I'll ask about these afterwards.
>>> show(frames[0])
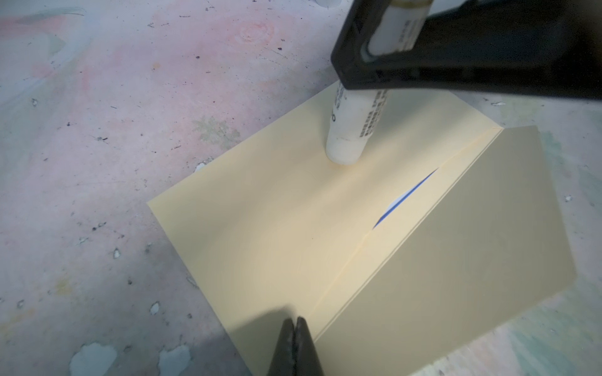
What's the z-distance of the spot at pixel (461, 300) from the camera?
~10.8 cm
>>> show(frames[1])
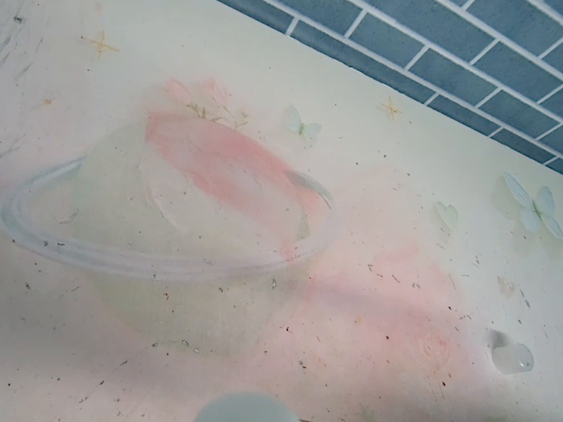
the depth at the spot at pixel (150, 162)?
~30.8 cm
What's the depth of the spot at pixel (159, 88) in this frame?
~34.7 cm
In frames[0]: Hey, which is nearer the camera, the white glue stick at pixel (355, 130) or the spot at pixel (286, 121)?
The white glue stick at pixel (355, 130)
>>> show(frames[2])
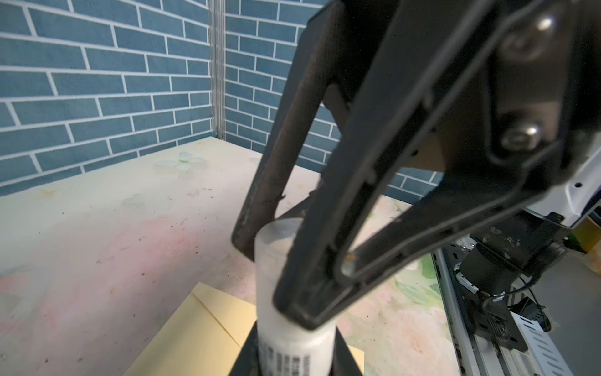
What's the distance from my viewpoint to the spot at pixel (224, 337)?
~23.6 cm
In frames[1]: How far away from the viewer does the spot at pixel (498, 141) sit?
~60.1 cm
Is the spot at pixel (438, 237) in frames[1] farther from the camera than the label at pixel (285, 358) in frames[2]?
Yes
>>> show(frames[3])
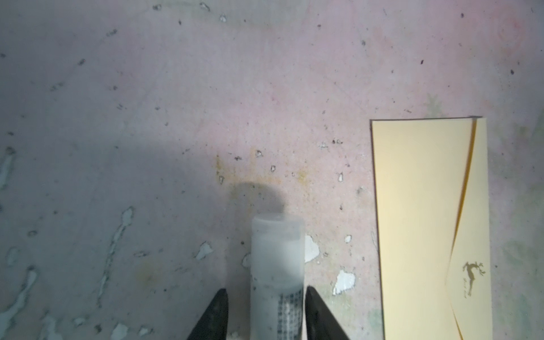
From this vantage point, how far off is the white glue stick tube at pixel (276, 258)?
~8.2 cm
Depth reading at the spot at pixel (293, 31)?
~10.5 cm
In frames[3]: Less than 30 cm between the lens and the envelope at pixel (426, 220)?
Yes
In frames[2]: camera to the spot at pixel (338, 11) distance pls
~6.4 cm
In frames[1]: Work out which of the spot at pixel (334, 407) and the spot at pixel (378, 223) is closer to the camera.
The spot at pixel (334, 407)
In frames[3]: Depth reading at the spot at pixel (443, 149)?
~13.8 cm
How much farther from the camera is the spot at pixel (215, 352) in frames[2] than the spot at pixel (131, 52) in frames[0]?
4.7 cm
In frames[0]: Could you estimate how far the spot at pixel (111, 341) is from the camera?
~9.6 cm
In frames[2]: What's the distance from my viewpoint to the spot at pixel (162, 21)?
~50.5 cm
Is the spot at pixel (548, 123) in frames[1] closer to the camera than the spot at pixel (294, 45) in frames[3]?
No
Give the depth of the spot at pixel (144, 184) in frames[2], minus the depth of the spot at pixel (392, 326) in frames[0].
34.3 cm
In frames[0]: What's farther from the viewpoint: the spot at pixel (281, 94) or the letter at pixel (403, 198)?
The spot at pixel (281, 94)
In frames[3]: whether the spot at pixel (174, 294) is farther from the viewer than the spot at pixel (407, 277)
No
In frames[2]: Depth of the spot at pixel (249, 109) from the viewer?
~72.0 cm
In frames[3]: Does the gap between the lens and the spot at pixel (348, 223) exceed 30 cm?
No
